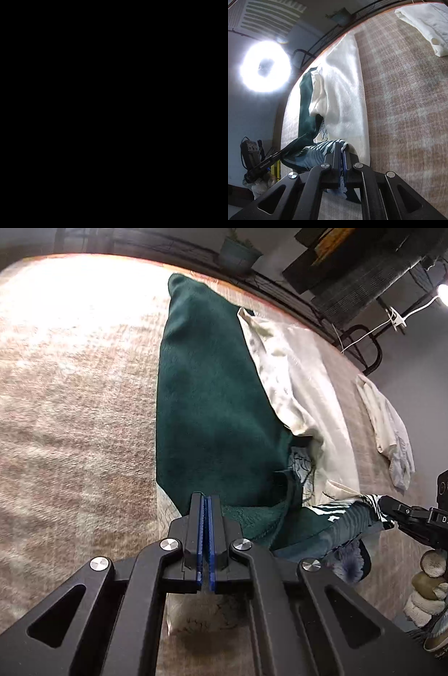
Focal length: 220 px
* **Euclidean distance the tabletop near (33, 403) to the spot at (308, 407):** 30 cm
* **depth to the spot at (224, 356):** 22 cm
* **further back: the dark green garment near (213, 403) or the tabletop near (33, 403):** the dark green garment
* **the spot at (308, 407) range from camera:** 27 cm
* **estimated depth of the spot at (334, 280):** 53 cm
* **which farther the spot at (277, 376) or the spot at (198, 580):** the spot at (277, 376)
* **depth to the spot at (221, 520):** 10 cm
